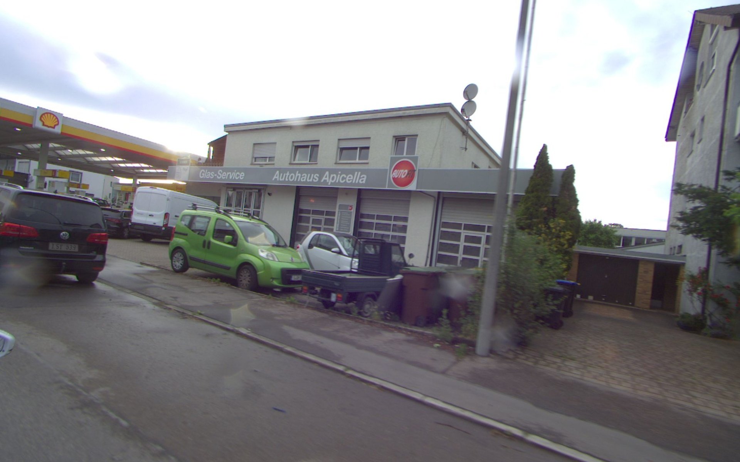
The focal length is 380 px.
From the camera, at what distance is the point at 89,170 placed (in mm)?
43444

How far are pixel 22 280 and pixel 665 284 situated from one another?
23.9 m

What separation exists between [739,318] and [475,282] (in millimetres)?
9879

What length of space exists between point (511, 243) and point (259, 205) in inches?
917

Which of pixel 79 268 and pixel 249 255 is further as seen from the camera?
pixel 249 255

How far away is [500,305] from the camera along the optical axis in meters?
6.17

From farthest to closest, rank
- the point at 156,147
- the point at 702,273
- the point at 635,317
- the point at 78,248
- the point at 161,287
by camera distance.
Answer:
the point at 156,147
the point at 635,317
the point at 702,273
the point at 161,287
the point at 78,248

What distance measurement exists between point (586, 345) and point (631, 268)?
502 inches

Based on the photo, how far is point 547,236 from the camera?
12.8 m

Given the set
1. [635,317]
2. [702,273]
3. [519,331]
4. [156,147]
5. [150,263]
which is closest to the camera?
[519,331]

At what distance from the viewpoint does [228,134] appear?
24.8 meters

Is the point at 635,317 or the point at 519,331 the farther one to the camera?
the point at 635,317

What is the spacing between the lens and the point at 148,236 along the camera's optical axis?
1856 centimetres

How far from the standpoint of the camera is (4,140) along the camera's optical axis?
2849cm

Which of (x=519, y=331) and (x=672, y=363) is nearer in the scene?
(x=519, y=331)

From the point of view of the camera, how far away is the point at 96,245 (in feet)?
23.3

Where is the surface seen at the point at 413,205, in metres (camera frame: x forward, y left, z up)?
(17.27, -1.91, 1.59)

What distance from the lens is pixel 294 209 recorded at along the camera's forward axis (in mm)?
21250

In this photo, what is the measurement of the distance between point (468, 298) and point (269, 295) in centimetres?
449

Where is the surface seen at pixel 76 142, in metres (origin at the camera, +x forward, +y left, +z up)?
(25.61, 19.90, 6.40)

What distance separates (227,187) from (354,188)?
9957 millimetres

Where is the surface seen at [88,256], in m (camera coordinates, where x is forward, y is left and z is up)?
(6.92, 5.16, -0.26)

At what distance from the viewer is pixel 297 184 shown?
65.6 feet
